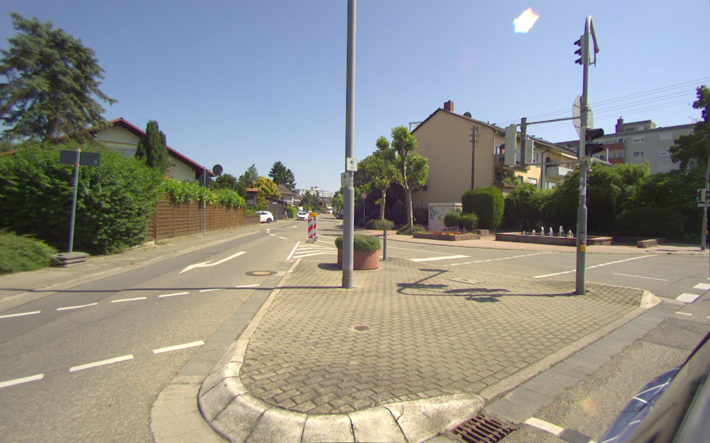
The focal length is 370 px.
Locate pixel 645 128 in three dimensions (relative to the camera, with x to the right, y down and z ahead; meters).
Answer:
(55.26, -16.05, 68.83)

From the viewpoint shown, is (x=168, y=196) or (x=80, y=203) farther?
(x=168, y=196)

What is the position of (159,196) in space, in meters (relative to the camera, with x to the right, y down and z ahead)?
(-7.51, -0.78, 14.49)

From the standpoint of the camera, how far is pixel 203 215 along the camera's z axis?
20.8 metres

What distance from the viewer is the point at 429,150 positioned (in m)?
39.9

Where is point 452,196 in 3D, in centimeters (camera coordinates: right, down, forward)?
(1049, -203, 3763)

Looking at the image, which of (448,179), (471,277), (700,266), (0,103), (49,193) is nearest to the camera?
(471,277)

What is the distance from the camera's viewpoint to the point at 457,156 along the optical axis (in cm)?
3717

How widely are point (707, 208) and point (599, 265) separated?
60.7ft

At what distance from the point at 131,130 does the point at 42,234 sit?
17.5m

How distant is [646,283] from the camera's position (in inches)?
337

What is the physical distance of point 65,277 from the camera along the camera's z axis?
7.97 m

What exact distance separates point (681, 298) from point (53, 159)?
51.5 feet

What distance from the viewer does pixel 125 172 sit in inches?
483

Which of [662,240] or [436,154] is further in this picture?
[436,154]

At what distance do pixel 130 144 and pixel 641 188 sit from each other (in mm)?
36150

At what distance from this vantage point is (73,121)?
15193 mm

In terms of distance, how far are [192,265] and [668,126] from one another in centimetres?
8525

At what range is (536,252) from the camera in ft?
52.2

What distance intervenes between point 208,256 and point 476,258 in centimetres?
947

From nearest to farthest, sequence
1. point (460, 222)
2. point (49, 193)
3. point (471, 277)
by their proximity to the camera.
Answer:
point (471, 277) → point (49, 193) → point (460, 222)

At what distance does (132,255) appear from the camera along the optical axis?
1204 centimetres
